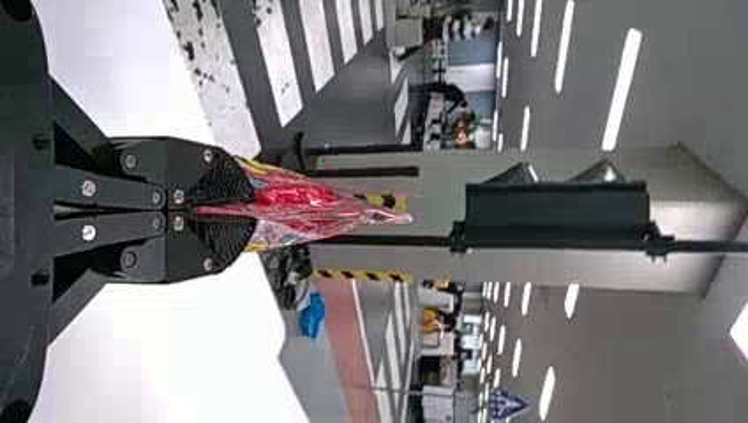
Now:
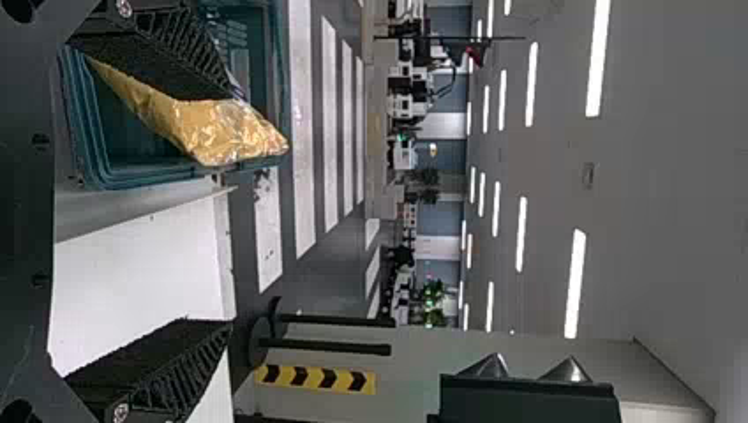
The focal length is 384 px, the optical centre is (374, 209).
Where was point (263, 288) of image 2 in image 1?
[285, 123]
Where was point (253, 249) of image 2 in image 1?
[265, 80]
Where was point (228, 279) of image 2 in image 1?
[243, 114]
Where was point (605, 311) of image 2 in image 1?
[651, 119]
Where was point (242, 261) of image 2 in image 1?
[256, 94]
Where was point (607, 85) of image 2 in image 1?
out of view
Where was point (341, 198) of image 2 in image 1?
[358, 22]
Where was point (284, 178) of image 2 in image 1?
[288, 2]
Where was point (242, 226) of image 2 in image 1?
[248, 54]
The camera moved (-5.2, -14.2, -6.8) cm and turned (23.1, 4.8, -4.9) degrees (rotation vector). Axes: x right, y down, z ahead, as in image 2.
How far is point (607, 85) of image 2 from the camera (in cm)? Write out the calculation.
In image 1: out of view, so can't triangulate
Depth ≈ 344.5 cm
